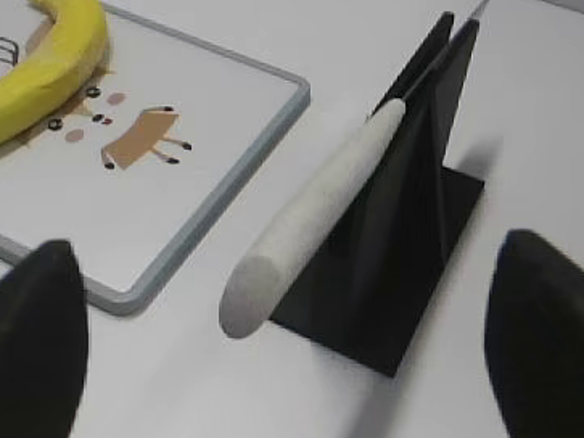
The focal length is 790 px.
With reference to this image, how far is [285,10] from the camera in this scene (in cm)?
61.2

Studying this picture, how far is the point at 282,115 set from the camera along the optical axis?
1.710 feet

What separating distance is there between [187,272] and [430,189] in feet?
0.47

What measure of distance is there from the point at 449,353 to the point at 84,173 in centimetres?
23.6

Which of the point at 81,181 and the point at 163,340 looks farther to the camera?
the point at 81,181

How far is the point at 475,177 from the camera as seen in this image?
50.3cm

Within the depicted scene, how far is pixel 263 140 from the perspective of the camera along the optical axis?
1.654ft

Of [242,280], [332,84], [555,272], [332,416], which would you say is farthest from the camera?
[332,84]

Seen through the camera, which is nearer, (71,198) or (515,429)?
(515,429)

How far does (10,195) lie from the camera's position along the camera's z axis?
465 millimetres

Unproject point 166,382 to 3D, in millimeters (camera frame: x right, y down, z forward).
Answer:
(-61, 79, 400)

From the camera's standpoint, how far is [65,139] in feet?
1.63

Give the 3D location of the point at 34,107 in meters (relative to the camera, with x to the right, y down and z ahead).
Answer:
(-0.160, -0.070, 0.490)

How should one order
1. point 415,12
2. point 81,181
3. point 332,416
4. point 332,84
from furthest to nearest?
point 415,12
point 332,84
point 81,181
point 332,416

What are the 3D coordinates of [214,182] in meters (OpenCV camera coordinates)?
(-0.047, -0.022, 0.479)

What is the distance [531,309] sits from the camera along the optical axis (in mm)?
106

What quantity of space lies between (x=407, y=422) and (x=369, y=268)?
0.07 meters

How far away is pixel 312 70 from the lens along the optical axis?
0.57 meters

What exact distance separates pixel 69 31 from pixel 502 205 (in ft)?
1.00

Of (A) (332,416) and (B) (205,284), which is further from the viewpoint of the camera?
(B) (205,284)

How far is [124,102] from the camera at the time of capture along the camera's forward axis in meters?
0.52

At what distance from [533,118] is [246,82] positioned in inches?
7.90

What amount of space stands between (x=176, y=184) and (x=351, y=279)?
0.15 m
